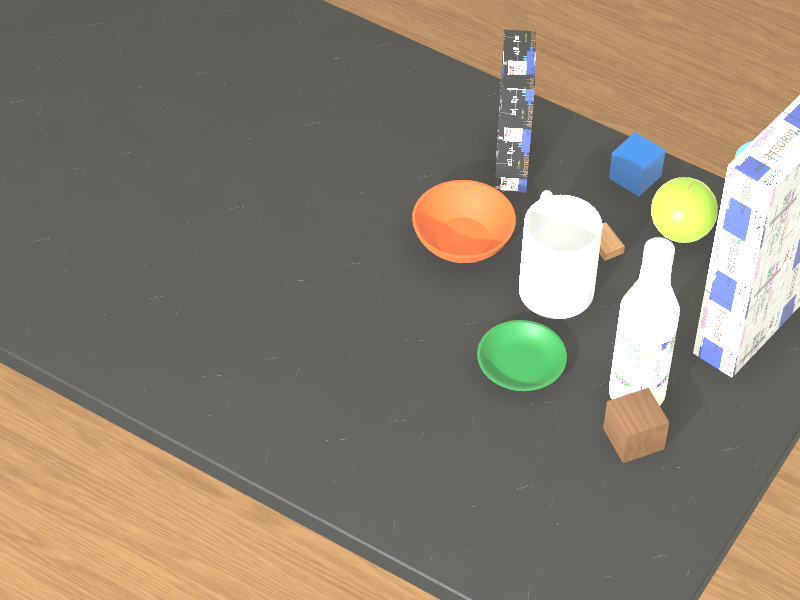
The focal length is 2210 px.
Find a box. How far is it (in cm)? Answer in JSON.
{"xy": [515, 110], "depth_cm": 240.8}
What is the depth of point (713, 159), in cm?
378.3
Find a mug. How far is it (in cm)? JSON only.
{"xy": [554, 271], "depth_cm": 233.5}
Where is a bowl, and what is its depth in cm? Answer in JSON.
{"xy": [463, 220], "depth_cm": 247.8}
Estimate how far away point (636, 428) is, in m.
2.245
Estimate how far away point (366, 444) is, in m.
2.287
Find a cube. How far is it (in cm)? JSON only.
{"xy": [635, 425], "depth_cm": 224.7}
